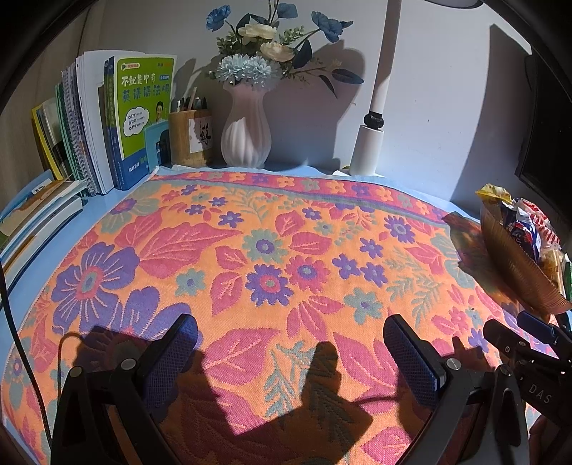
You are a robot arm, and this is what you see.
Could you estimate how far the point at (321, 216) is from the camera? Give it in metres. ~0.270 m
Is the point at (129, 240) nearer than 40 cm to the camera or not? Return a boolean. true
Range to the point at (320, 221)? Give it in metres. ~0.262 m
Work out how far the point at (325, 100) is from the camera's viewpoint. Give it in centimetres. ~35.0 cm
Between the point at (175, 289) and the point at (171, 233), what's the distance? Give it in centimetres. ~7.9 cm
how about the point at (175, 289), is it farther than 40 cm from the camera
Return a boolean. false
